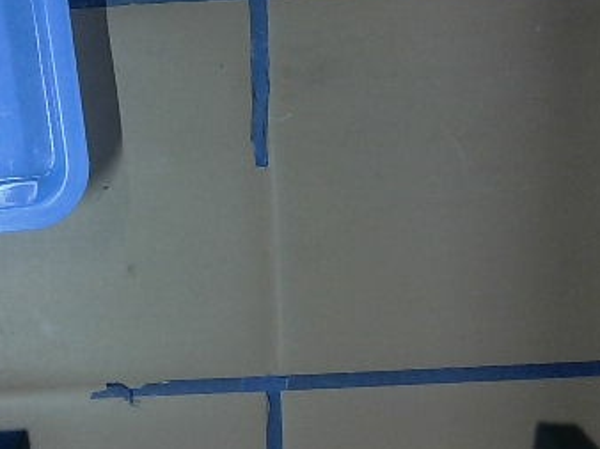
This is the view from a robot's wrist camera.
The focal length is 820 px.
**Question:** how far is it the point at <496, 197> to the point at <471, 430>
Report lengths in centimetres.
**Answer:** 15.0 centimetres

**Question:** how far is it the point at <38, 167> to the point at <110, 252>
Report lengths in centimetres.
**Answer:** 6.6 centimetres

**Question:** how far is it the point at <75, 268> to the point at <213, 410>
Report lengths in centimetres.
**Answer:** 12.4 centimetres

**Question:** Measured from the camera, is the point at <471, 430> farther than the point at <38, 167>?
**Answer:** Yes

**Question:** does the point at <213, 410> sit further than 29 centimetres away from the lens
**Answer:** Yes

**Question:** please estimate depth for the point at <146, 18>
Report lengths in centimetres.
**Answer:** 44.1 centimetres

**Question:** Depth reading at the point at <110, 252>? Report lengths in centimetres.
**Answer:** 48.2 centimetres

